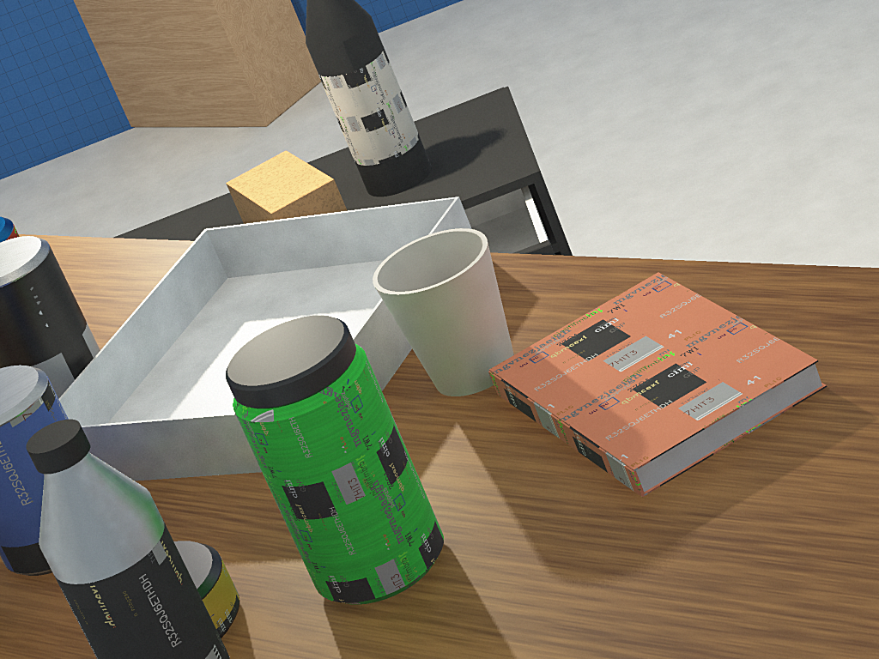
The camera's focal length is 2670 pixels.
### Which would the camera see as farther away: the cup at (448, 307) or the point at (202, 248)? Reply in plain English.
Looks like the point at (202, 248).

### Which is nearest the camera out of the point at (219, 375) and the bottle at (116, 556)? Reply in plain English.
The bottle at (116, 556).

### How far away from the viewer does the book at (656, 382) sit? Reply in plain English.
152 cm or so.

### For this image, is the camera closer to the point at (578, 538) or not, when compared with the point at (116, 157)? (yes/no)
Yes.

